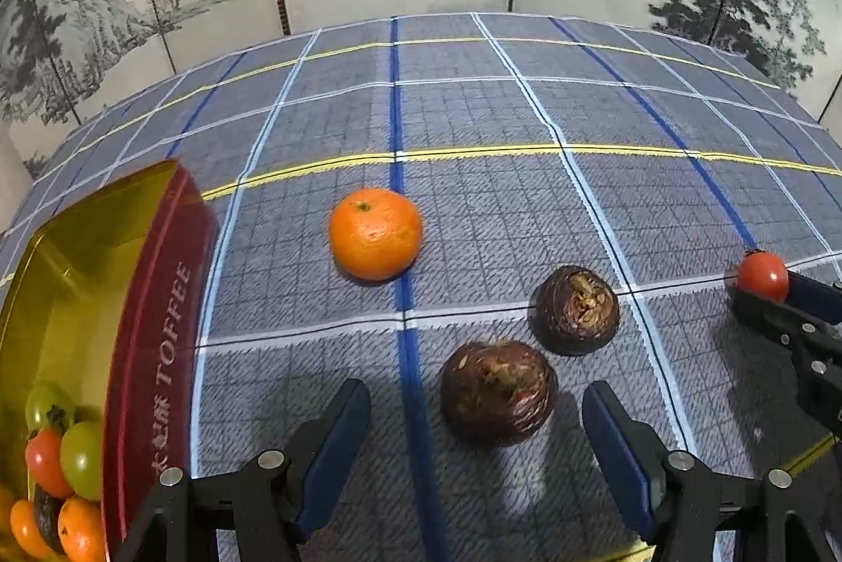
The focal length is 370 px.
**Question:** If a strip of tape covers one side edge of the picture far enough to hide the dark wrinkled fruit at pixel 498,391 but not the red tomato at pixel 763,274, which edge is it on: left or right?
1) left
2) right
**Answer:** 1

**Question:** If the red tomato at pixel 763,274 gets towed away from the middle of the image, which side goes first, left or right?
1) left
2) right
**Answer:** 2

